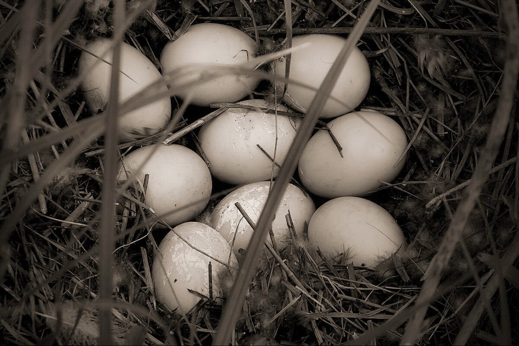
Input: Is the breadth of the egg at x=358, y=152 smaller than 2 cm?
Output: Nope.
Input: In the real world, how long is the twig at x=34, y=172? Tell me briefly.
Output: close to 3.9 cm
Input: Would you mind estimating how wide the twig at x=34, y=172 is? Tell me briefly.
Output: My estimate is 0.3 cm.
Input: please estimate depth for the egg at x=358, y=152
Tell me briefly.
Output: The camera is 29.7 cm from the egg at x=358, y=152.
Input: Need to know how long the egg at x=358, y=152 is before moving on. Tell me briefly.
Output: Best guess, 5.9 cm.
